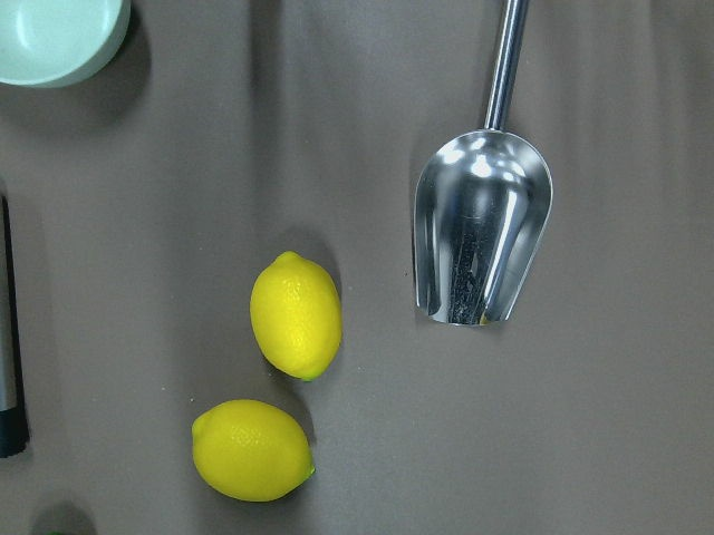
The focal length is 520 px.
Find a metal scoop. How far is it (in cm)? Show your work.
Pixel: (484, 190)
Edge pixels: (442, 147), (550, 183)
Apparent span = sqrt((550 - 442)^2 + (183 - 147)^2) = 114 px
True span ≈ 8.1 cm
Depth = focal length * true span / apparent span = 520 * 8.1 / 114 = 36.9 cm
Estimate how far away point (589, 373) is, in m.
0.41
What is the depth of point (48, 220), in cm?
40.5
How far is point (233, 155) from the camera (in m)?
0.40
